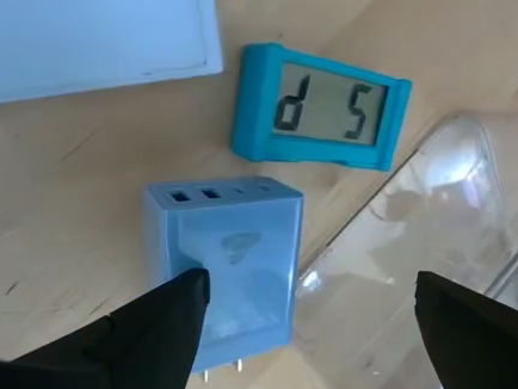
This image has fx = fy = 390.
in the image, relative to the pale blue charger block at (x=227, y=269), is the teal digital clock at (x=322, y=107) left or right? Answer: Right.
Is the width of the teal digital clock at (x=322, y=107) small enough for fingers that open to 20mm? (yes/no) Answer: No.
